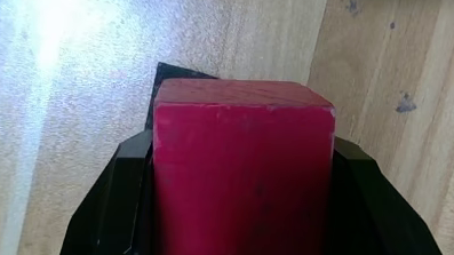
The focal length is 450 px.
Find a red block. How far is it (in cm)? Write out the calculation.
Pixel: (244, 146)
Edges: (155, 173), (330, 177)
Apparent size = sqrt((330 - 155)^2 + (177 - 173)^2) = 175 px
True size ≈ 4.1 cm
Distance from the camera = focal length * true size / apparent size = 450 * 4.1 / 175 = 10.5 cm
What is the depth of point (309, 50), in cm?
15.1
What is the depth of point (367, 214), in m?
0.093
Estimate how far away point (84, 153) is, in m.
0.148
